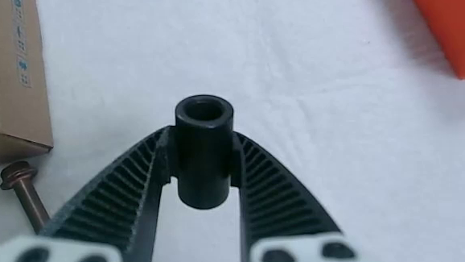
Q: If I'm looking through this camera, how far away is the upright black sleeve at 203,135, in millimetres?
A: 122
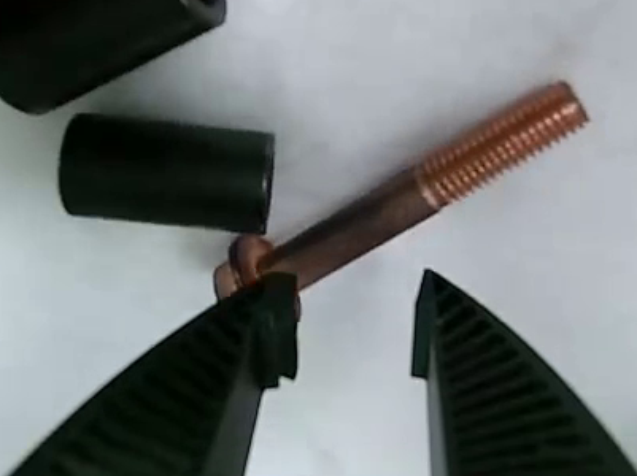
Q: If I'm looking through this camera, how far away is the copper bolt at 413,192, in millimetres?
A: 135
